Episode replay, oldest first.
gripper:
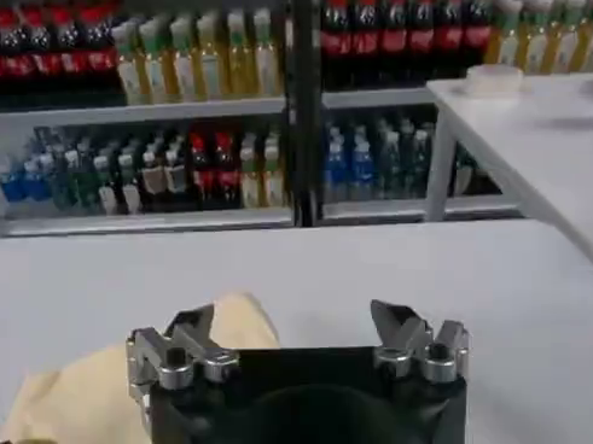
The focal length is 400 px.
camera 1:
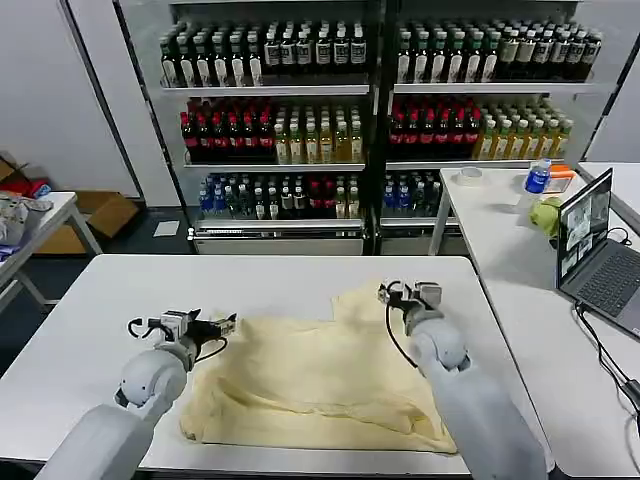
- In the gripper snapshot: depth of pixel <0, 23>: 39in
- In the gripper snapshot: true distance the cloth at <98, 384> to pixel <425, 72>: 42in
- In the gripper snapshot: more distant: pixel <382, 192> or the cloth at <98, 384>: Pixel <382, 192>
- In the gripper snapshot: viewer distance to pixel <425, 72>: 42in
